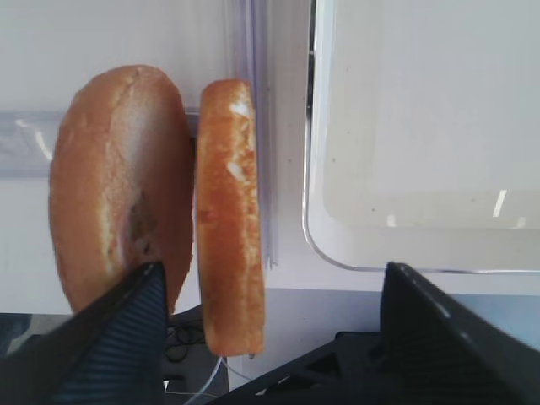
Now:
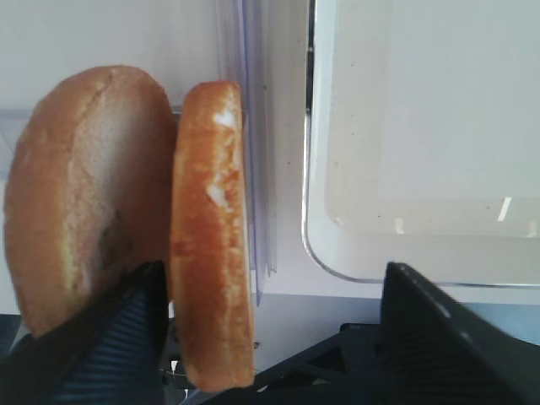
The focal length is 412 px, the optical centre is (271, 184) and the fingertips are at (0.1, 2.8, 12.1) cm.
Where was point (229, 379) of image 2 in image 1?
[243, 341]
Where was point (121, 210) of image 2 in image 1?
[146, 192]
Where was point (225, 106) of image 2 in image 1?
[239, 98]
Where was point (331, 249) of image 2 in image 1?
[329, 240]
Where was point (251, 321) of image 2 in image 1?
[265, 282]
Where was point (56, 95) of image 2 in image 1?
[91, 88]
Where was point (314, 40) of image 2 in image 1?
[314, 43]
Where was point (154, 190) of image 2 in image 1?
[171, 179]
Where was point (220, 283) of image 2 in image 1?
[240, 245]
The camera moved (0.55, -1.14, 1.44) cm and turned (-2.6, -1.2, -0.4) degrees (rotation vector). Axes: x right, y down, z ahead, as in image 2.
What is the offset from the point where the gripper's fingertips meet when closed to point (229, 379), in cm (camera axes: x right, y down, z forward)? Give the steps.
Same point in image 1: (243, 341)
Lens distortion: small
Without the rotation = (243, 341) rotated by (2.6, 1.2, 0.4) degrees = (251, 320)
Parallax in y = 320 - 379 = -59 px
Pixels from centre = 320 - 184 = 136 px
Depth = (focal length · move down - pixels from centre · move ahead) / parallax = (412 · (-1.14) - 136 · 1.44) / (-59) = (-469.68 - 195.84) / (-59) = -665.52 / (-59) = 11.3 cm
Right of the camera = (x - centre x) · depth / focal length = (229 - 271) · 11.3 / 412 = -1.2 cm
Down from the camera = (y - centre y) · depth / focal length = (379 - 184) · 11.3 / 412 = 5.3 cm
From the fingertips = (right, down, depth) - fingertips = (-1.2, 5.3, 11.3) - (0.1, 2.8, 12.1) = (-1.3, 2.5, -0.8) cm
Between the fingers? no
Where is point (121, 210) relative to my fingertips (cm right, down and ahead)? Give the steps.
Same point in image 1: (146, 192)
Lens distortion: small
Without the rotation = (146, 192) rotated by (2.6, 1.2, 0.4) degrees = (155, 172)
Parallax in y = 172 - 210 = -38 px
Pixels from centre = 172 - 184 = -12 px
Depth = (focal length · move down - pixels from centre · move ahead) / parallax = (412 · (-1.14) - (-12) · 1.44) / (-38) = (-469.68 - (-17.28)) / (-38) = -452.4 / (-38) = 11.9 cm
Right of the camera = (x - centre x) · depth / focal length = (121 - 271) · 11.9 / 412 = -4.3 cm
Down from the camera = (y - centre y) · depth / focal length = (210 - 184) · 11.9 / 412 = 0.8 cm
From the fingertips = (right, down, depth) - fingertips = (-4.3, 0.8, 11.9) - (0.1, 2.8, 12.1) = (-4.4, -2.0, -0.2) cm
Between the fingers? no
